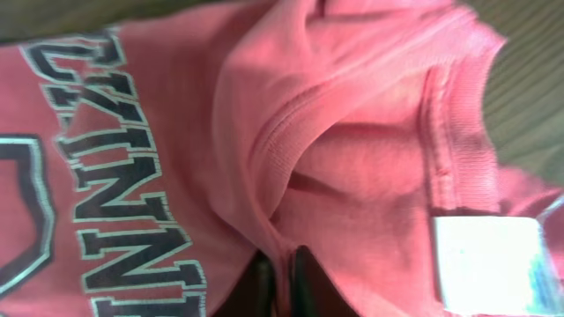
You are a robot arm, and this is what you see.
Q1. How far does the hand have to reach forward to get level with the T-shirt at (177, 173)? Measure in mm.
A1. Close to 42 millimeters.

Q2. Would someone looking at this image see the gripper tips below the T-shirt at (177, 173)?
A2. Yes.

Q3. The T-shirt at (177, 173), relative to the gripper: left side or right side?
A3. Left!

